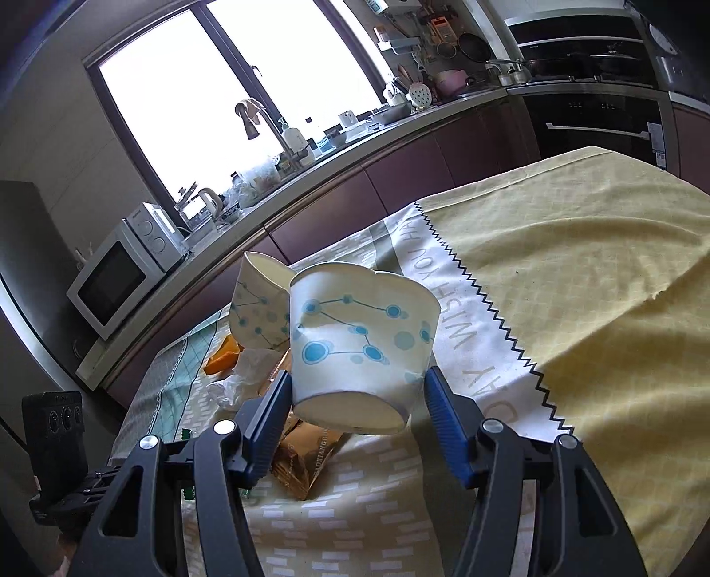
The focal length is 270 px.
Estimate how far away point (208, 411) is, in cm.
24.6
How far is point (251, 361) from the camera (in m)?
0.217
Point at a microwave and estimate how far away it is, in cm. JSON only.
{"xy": [139, 253], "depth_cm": 64.5}
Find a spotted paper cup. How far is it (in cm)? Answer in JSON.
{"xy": [363, 327], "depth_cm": 12.1}
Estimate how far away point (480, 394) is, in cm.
12.9
